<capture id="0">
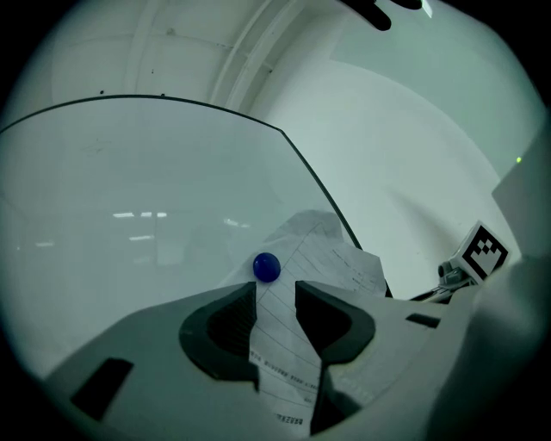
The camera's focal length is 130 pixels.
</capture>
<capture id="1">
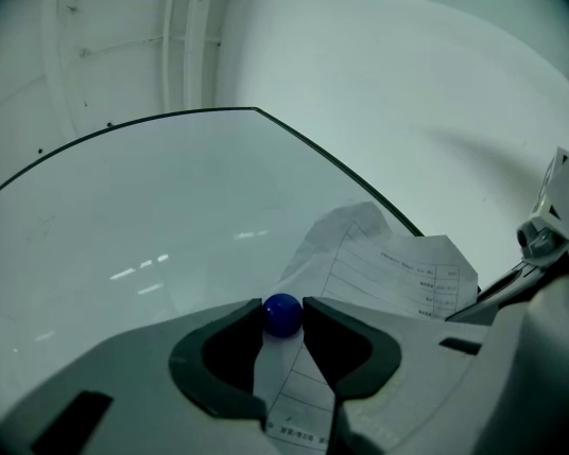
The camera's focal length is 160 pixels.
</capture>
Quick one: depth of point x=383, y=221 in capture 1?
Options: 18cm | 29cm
18cm
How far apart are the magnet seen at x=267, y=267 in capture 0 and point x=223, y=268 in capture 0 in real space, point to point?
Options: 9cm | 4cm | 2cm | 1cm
4cm
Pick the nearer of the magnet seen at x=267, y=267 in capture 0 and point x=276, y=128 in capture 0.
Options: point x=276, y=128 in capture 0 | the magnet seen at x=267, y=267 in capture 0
the magnet seen at x=267, y=267 in capture 0
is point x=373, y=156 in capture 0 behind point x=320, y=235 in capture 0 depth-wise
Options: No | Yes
Yes
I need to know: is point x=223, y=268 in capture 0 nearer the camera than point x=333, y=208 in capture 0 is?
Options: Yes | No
Yes
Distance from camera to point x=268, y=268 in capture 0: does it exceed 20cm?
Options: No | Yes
No
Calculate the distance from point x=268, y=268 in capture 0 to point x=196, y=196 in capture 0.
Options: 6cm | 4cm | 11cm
11cm
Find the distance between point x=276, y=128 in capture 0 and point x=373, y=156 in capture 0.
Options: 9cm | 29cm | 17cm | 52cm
52cm
